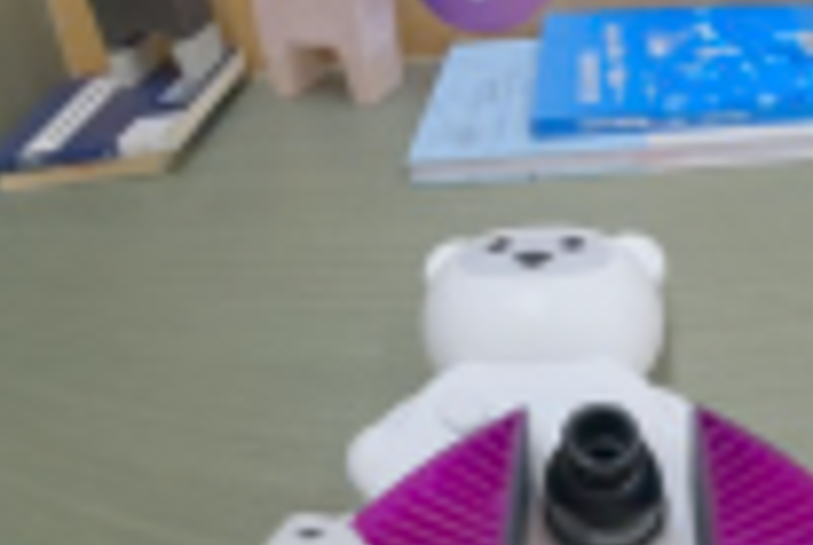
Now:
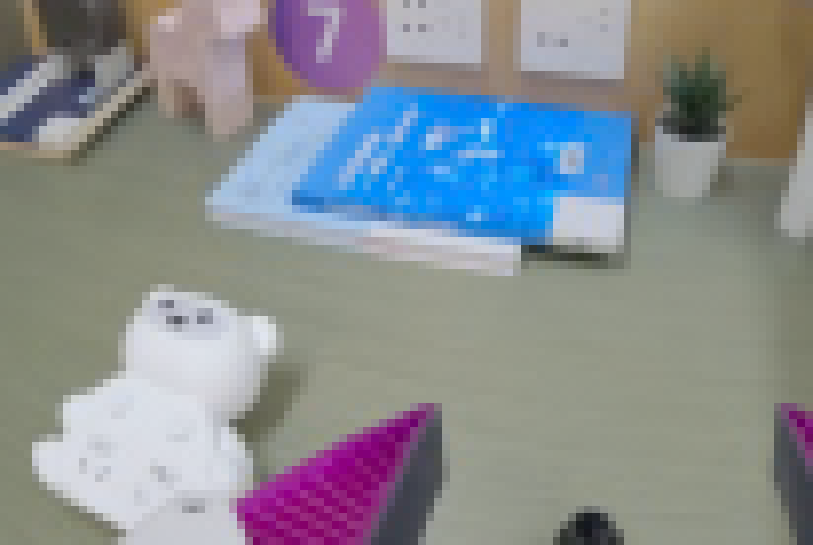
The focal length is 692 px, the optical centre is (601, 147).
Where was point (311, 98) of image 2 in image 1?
[470, 43]
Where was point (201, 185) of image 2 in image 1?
[376, 152]
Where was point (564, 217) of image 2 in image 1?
out of view
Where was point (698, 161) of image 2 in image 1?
out of view
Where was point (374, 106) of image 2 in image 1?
[562, 34]
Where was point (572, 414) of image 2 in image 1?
out of view
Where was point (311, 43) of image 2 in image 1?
out of view
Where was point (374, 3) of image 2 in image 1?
out of view
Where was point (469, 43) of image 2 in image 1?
out of view
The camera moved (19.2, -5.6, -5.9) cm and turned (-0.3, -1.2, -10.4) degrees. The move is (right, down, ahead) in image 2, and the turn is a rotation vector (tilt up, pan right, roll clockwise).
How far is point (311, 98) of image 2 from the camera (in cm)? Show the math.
Match in image 1: (470, 43)
Lens distortion: too large to triangulate
Depth by eye: about 59.6 cm
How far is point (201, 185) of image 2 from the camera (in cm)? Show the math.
Match in image 1: (376, 152)
Lens distortion: too large to triangulate
Depth by eye: about 49.8 cm
